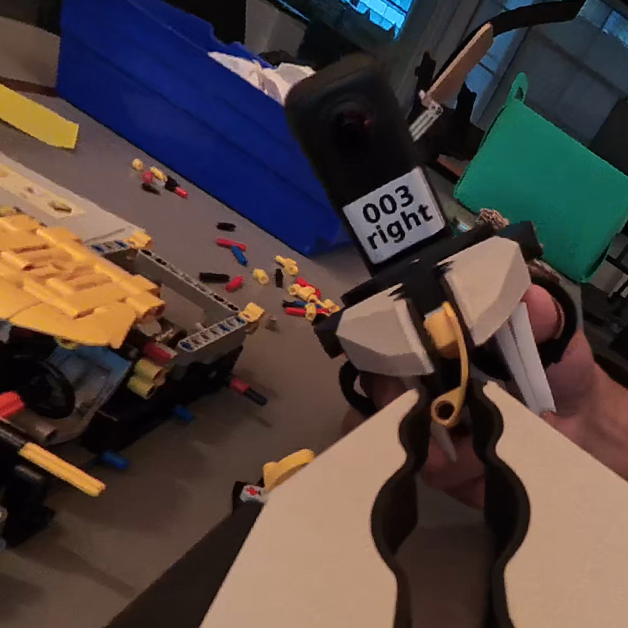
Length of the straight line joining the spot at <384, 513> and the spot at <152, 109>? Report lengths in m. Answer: My estimate is 0.567 meters.
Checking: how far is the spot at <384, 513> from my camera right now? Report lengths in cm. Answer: Approximately 9.0 centimeters.
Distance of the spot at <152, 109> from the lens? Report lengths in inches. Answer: Roughly 23.8 inches from the viewpoint.
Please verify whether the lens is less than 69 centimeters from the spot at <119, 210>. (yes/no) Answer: yes
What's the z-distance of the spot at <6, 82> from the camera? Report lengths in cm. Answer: That's 60.7 centimeters.
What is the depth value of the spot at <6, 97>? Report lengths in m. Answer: Depth: 0.561 meters.
